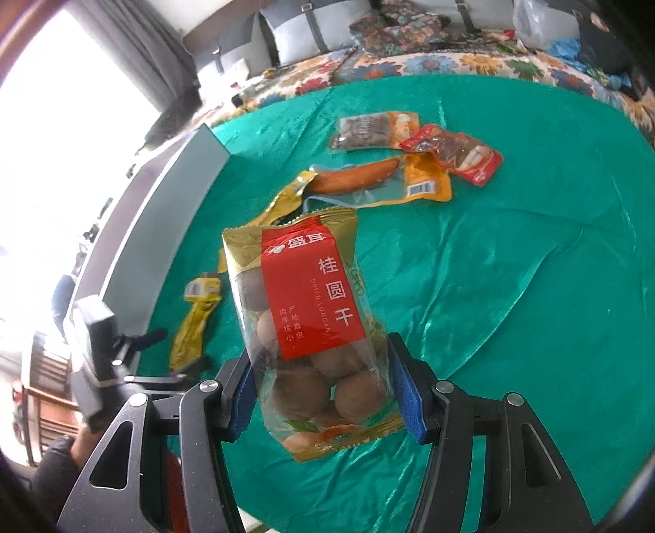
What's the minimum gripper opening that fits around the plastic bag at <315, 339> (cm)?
5.0 centimetres
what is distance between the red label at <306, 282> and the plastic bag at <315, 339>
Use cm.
2.1 centimetres
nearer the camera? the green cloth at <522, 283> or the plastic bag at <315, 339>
the plastic bag
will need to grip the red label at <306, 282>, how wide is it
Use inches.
1.2 inches
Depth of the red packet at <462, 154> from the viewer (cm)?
23.4 centimetres
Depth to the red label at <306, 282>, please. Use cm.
9.3 centimetres
